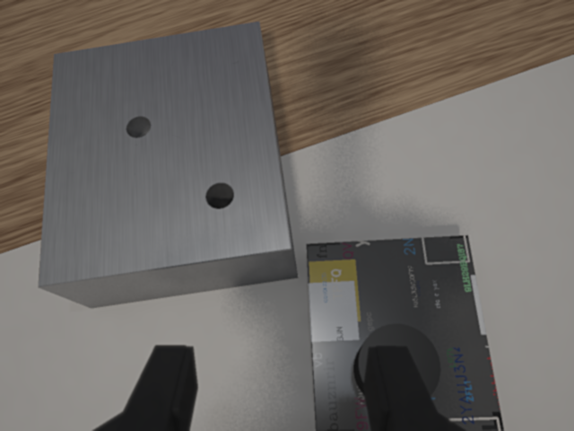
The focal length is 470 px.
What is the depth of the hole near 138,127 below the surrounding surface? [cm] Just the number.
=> 1.3
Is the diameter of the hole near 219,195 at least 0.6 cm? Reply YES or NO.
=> YES
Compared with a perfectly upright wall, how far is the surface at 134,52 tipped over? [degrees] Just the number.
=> 90
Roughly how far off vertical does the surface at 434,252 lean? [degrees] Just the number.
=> 90
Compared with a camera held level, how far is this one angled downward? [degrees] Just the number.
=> 68
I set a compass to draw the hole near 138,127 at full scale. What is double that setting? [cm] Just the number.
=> 1.2
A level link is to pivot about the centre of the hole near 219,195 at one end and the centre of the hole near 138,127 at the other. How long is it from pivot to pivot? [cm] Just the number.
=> 5.4
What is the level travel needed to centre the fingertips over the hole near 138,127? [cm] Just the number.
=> 13.2
